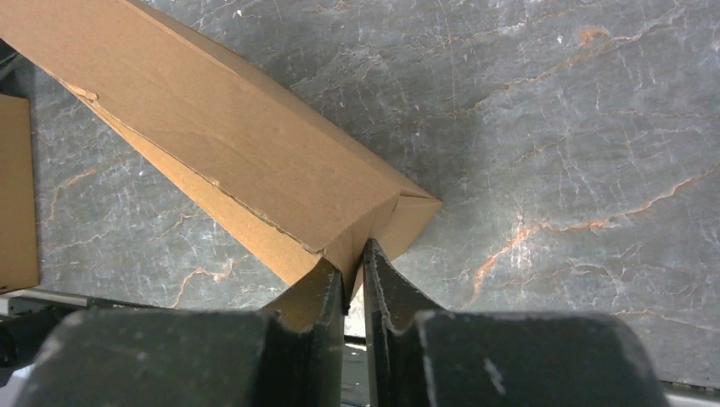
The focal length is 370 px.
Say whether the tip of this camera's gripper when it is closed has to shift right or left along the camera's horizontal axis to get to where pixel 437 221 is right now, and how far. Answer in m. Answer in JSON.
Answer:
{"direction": "right", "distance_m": 0.072}

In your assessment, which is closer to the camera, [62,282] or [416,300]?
[416,300]

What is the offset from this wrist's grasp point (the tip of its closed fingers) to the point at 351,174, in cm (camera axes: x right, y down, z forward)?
(-0.1, -2.9, 0.2)

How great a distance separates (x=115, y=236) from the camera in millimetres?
457

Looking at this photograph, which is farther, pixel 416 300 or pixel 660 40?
pixel 660 40

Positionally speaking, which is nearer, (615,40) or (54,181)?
(615,40)

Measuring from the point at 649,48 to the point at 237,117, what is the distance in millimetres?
303

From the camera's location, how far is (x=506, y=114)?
1.001 feet

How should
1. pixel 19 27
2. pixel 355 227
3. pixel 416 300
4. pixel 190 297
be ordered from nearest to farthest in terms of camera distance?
pixel 416 300 < pixel 355 227 < pixel 19 27 < pixel 190 297

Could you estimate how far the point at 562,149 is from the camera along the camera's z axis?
0.292 metres

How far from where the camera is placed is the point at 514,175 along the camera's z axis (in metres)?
0.305

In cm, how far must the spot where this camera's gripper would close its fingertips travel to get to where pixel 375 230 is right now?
1.3

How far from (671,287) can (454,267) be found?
0.158 metres

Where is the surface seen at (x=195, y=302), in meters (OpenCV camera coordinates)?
(-0.186, 0.112, 0.418)

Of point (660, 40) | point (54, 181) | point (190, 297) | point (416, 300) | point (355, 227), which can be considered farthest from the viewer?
point (54, 181)

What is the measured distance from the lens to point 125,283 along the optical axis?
1.490ft

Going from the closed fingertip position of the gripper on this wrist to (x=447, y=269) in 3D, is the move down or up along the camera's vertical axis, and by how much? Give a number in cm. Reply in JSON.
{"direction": "down", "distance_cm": 4.0}

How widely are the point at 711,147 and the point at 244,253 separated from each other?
0.410 m

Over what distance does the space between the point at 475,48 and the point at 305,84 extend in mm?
162

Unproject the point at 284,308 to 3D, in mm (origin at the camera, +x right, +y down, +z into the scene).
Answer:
(-16, 22, 80)

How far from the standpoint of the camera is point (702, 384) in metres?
0.268

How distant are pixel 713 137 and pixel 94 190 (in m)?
0.628

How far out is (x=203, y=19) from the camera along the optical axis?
403mm

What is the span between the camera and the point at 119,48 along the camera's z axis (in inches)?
6.83

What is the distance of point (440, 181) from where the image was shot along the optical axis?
0.325 m

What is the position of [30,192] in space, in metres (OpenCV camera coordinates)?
(-0.451, -0.016, 0.499)

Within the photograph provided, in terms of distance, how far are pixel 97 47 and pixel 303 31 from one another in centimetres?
22.5
